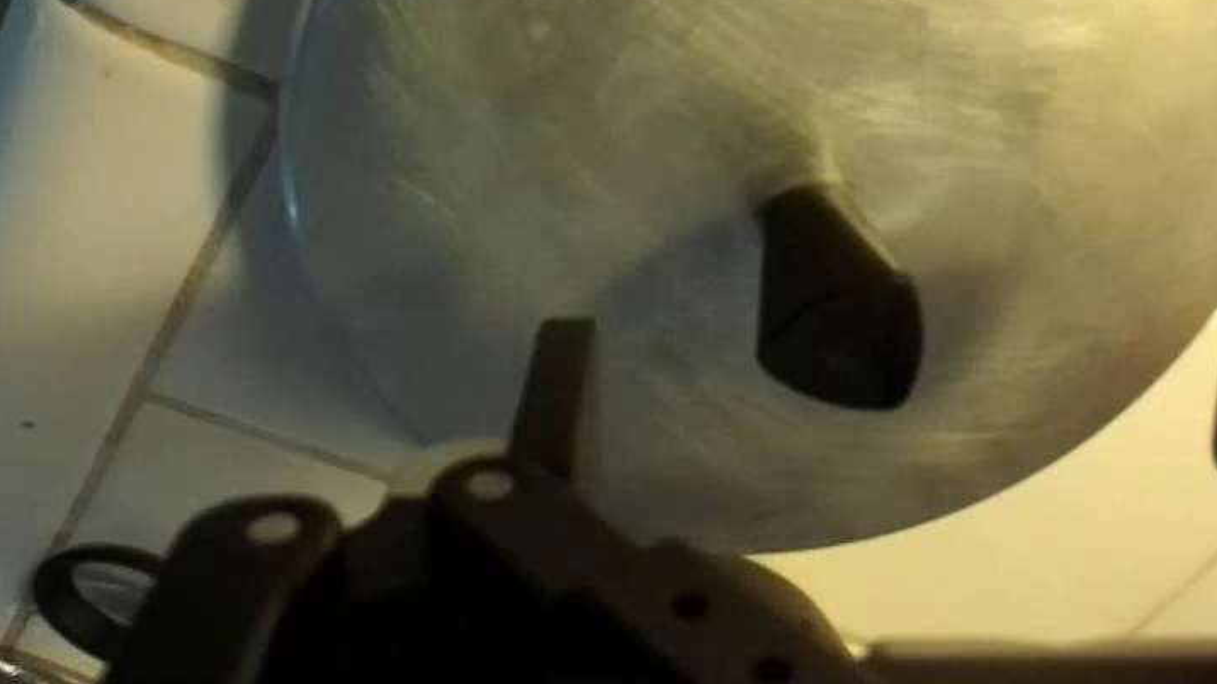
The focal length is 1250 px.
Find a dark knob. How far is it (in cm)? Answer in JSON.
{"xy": [838, 295], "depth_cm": 15.7}
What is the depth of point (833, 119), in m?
0.178
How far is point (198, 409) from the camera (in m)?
0.222
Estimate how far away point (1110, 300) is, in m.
0.202
